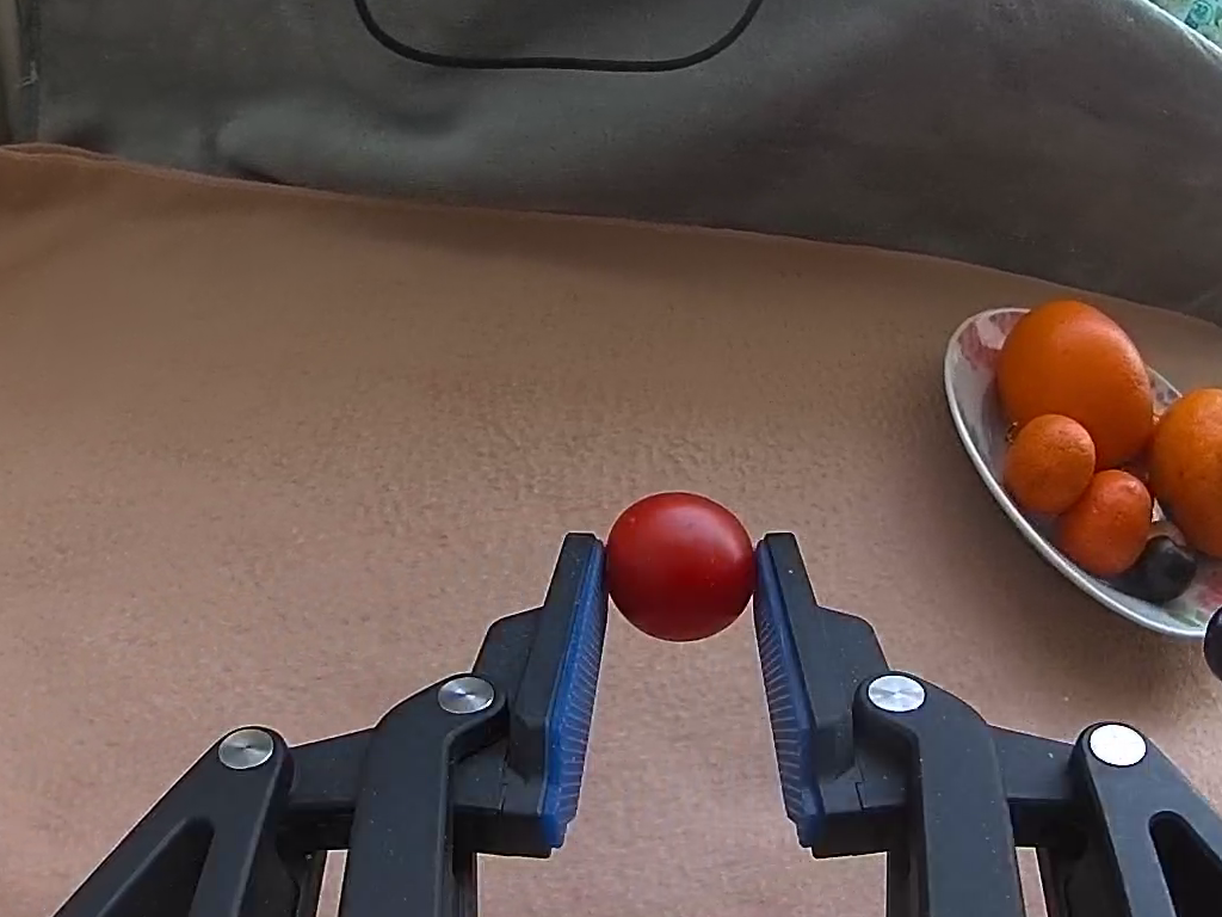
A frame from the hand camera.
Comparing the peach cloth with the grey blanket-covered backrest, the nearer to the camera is the peach cloth.
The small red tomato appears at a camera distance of 11 cm.
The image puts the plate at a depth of 30 cm.
